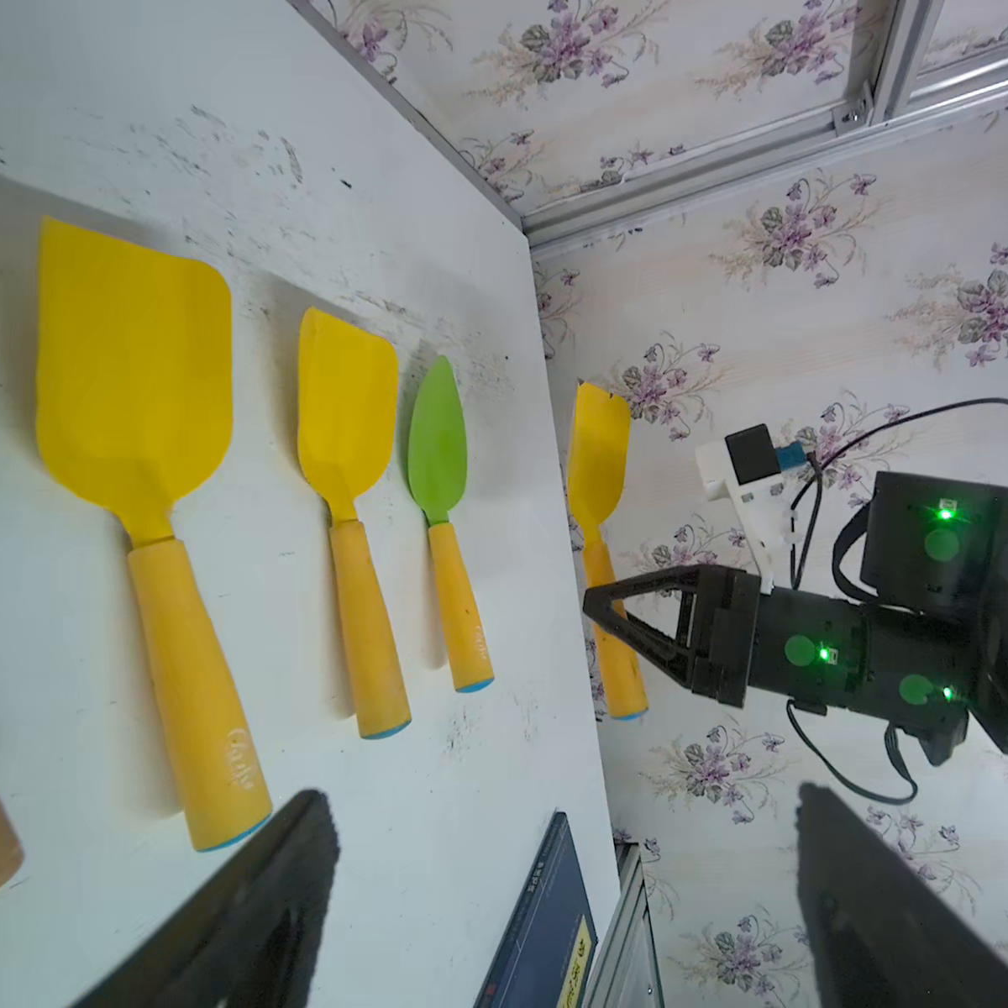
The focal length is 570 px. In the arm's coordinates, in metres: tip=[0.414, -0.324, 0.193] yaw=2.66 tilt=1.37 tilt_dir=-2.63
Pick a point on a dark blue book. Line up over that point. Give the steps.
Dark blue book: pixel (550, 939)
Going straight down, the gripper lands at: (18, 818)
Offset right in the image ≈ 0.407 m
Offset up in the image ≈ -0.079 m
Image right, in the arm's axes = (cos(yaw), sin(yaw)) = (cos(2.66), sin(2.66)) = (-0.886, 0.463)
Image up, in the arm's axes = (-sin(yaw), cos(yaw)) = (-0.463, -0.886)
Move = offset right · image right + offset up · image up = 0.407 · (-0.886, 0.463) + (-0.079) · (-0.463, -0.886) = (-0.324, 0.258) m
Goal = tip + move = (0.414, -0.324) + (-0.324, 0.258) = (0.090, -0.066) m
Length of the move = √((-0.324)² + 0.258²) = 0.414 m
Lined up before the move (within 0.02 m)? 0.414 ≥ 0.02, so no
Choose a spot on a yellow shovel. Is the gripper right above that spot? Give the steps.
Yellow shovel: pixel (136, 411)
Going straight down, the gripper lands at: (18, 818)
Offset right in the image ≈ -0.002 m
Offset up in the image ≈ 0.121 m
Image right, in the arm's axes = (cos(yaw), sin(yaw)) = (cos(2.66), sin(2.66)) = (-0.886, 0.463)
Image up, in the arm's axes = (-sin(yaw), cos(yaw)) = (-0.463, -0.886)
Move = offset right · image right + offset up · image up = -0.002 · (-0.886, 0.463) + 0.121 · (-0.463, -0.886) = (-0.054, -0.108) m
Goal = tip + move = (0.414, -0.324) + (-0.054, -0.108) = (0.360, -0.432) m
Length of the move = √((-0.054)² + (-0.108)²) = 0.121 m
Lined up (within 0.02 m)? 0.121 ≥ 0.02, so no
